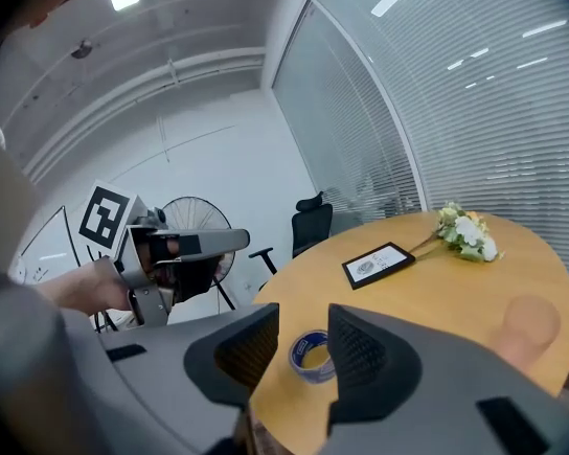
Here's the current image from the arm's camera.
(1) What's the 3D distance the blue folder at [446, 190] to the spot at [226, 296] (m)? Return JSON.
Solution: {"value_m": null}
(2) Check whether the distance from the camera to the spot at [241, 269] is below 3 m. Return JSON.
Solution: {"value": true}
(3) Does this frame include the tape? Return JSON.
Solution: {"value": true}
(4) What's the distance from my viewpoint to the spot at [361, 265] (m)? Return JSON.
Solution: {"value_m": 0.481}
